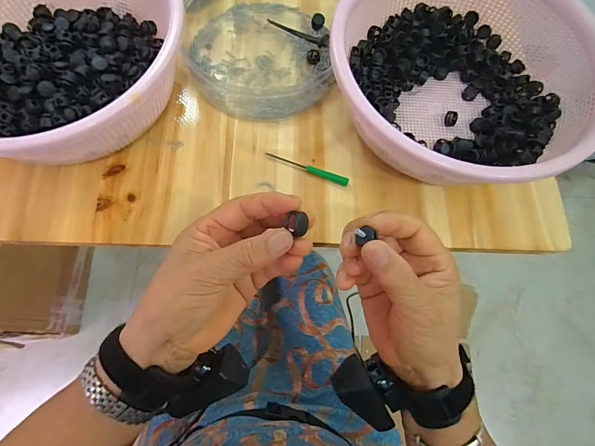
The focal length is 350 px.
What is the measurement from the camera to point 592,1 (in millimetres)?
1306

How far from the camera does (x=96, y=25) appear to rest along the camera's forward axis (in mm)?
411

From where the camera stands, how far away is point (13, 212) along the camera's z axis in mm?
372

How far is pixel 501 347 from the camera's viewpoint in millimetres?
1130

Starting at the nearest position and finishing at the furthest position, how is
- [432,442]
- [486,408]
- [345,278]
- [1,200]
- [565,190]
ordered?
[345,278]
[432,442]
[1,200]
[486,408]
[565,190]

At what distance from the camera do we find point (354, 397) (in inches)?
10.89

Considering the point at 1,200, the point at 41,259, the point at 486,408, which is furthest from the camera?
the point at 486,408

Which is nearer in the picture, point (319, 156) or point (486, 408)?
point (319, 156)

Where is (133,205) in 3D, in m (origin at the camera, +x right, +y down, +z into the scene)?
(-0.180, -0.019, 0.382)

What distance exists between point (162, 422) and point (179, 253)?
351 millimetres

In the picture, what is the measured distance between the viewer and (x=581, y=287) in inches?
47.18

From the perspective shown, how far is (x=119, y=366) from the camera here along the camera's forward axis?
238 millimetres

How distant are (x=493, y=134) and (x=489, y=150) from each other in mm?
29

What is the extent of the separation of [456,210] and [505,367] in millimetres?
995

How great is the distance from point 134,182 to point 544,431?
1378mm

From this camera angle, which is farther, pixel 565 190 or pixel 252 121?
pixel 565 190

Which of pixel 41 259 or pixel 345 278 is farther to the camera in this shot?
pixel 41 259

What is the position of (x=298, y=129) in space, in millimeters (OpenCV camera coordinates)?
(2, -112, 420)

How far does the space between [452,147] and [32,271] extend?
0.92 metres

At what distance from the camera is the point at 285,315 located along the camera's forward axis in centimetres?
61.6

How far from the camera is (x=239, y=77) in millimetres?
438

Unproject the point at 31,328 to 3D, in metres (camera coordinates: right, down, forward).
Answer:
(-0.631, 0.251, 0.828)

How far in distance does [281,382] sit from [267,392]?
37mm
